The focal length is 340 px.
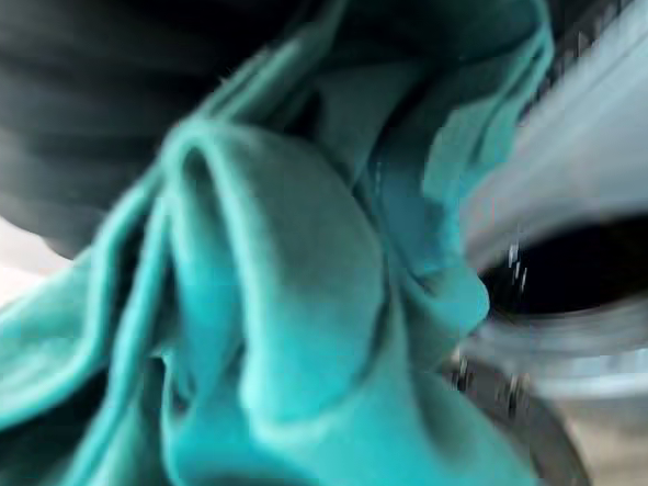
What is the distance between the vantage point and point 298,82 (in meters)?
0.065

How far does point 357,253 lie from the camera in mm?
62

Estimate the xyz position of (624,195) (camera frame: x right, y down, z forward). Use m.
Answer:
(0.255, -0.039, 0.313)

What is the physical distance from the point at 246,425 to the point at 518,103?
0.086 meters

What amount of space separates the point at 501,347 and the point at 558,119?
12.94 inches

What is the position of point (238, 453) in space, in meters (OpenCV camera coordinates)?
(-0.015, 0.037, 0.057)

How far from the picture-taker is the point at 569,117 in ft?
0.900

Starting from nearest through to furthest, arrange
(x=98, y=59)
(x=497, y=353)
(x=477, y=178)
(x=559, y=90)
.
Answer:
(x=98, y=59), (x=477, y=178), (x=559, y=90), (x=497, y=353)

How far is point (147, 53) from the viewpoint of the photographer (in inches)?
1.94

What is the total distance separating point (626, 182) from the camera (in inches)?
11.99

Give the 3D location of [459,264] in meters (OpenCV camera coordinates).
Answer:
(0.036, 0.006, 0.094)

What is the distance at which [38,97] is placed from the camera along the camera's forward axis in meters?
0.063

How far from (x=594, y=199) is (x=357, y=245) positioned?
346mm

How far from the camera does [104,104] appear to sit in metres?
0.065

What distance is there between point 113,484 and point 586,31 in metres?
0.329

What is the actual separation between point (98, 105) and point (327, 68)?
4.5 centimetres

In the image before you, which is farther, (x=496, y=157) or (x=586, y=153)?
(x=586, y=153)

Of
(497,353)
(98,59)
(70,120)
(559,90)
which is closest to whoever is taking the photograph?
(98,59)

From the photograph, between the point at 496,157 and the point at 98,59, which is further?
the point at 496,157

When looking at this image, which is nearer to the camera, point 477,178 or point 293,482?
point 293,482

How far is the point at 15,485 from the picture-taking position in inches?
2.13

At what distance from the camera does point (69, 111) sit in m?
0.070
